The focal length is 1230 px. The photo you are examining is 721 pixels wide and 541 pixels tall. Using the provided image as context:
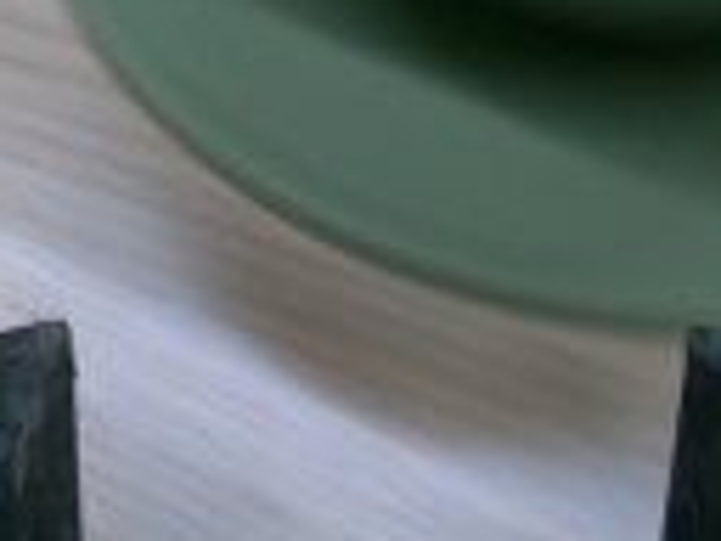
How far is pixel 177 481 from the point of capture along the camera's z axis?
0.393ft

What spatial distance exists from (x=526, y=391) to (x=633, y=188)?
1.06 inches

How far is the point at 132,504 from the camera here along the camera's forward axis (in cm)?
11.8

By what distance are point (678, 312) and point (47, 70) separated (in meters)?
0.08

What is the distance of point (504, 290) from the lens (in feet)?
0.43

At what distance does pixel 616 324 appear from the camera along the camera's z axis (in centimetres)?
13.1

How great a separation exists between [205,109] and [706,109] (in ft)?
0.19

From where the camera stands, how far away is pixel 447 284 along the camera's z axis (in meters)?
0.13

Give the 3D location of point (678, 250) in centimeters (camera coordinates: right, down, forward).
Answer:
(3.4, -0.2, 13.5)

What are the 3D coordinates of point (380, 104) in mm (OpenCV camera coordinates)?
(2, -19, 143)

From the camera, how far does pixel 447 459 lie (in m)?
0.12

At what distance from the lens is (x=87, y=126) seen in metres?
0.14

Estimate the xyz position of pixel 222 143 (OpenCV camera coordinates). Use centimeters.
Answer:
(-1.6, -1.4, 13.9)

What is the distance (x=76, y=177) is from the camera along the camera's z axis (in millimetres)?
139

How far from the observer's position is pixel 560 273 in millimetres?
133

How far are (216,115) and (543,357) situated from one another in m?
0.05
